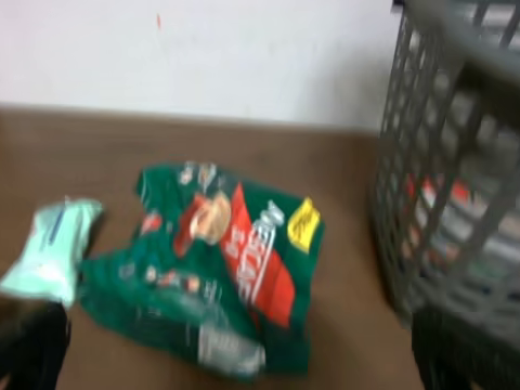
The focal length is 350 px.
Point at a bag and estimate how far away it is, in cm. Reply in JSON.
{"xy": [216, 260], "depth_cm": 30.9}
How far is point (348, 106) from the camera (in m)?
0.60
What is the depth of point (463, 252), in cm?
23.5
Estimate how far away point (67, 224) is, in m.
0.39
